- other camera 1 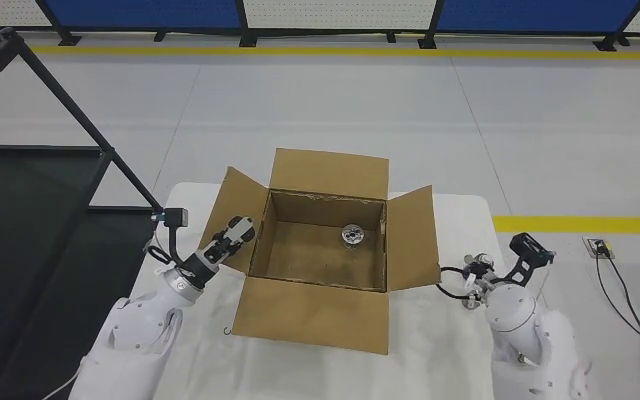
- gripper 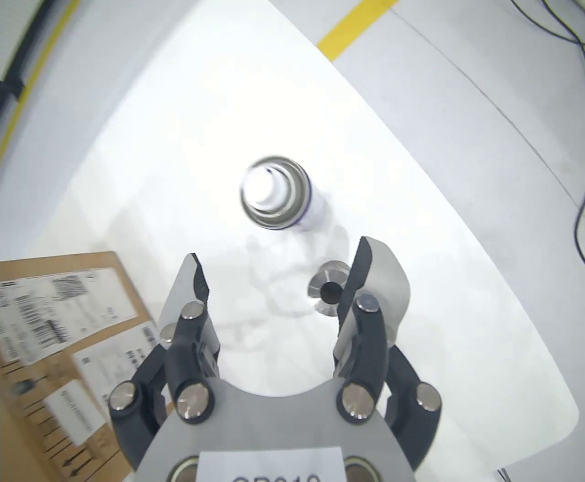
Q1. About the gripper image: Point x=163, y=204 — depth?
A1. 268 millimetres.

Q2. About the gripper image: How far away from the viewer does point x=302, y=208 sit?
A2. 134 millimetres.

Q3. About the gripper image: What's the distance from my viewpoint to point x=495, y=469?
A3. 195 millimetres.

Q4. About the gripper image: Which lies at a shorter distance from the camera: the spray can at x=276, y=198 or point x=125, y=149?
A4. The spray can at x=276, y=198.

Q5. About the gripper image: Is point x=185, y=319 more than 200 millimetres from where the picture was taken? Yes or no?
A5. No.

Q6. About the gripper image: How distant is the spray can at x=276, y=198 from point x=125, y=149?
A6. 271 millimetres.

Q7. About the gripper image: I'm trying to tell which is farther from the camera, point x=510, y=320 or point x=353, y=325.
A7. Point x=510, y=320.

